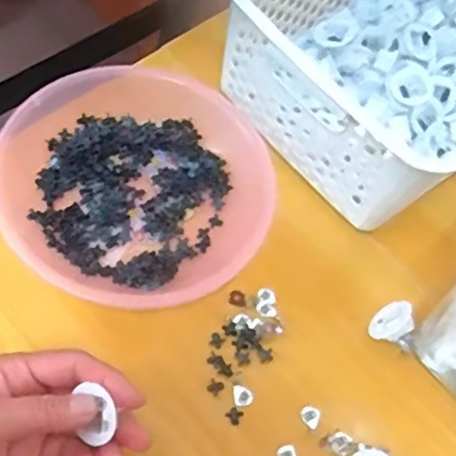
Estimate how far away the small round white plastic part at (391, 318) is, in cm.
44.1
